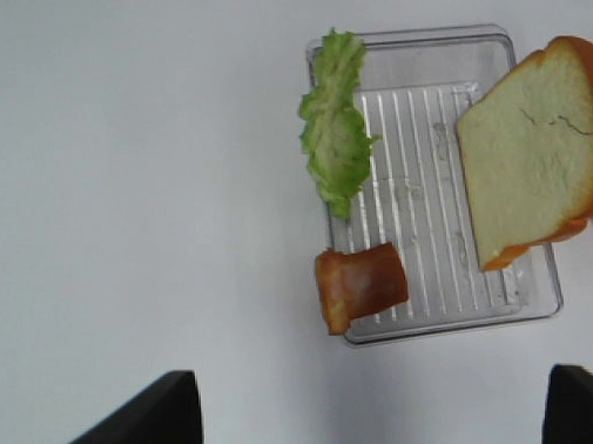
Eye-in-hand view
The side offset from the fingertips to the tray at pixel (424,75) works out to 4 centimetres right.
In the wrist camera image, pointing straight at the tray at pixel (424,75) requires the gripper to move up.
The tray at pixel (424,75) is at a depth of 42 centimetres.
